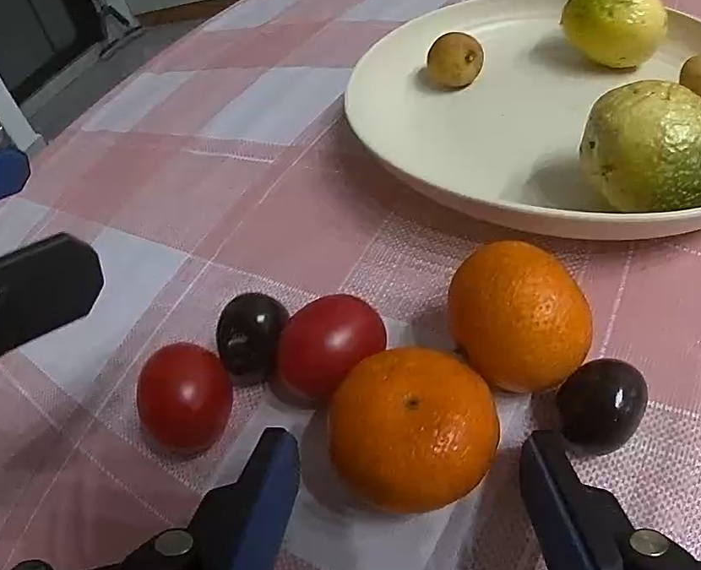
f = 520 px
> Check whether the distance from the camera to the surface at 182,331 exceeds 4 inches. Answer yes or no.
Yes
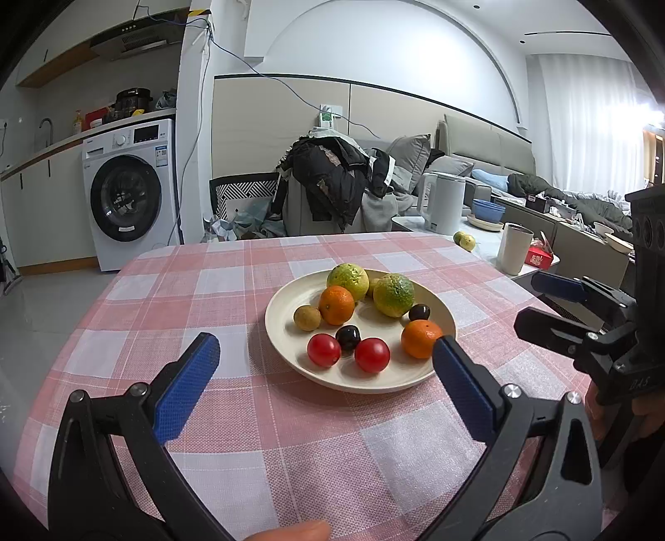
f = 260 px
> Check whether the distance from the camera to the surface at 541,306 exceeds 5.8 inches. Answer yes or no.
Yes
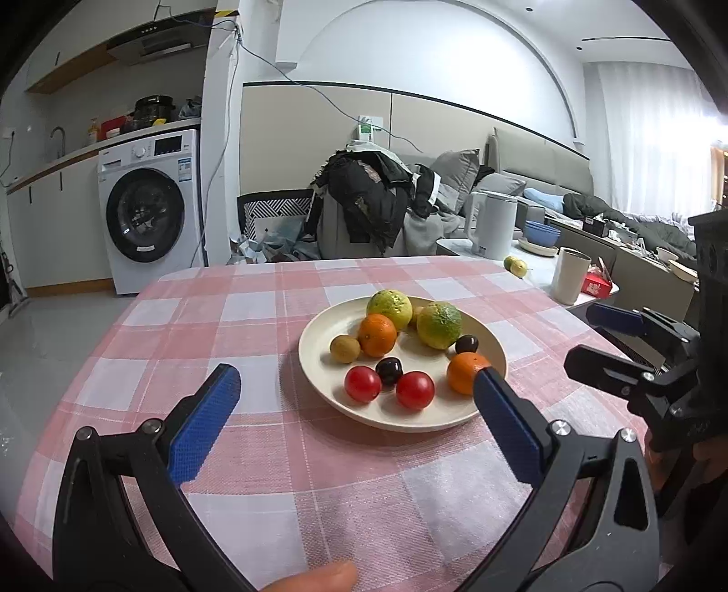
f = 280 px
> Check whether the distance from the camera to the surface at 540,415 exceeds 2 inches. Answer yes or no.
Yes
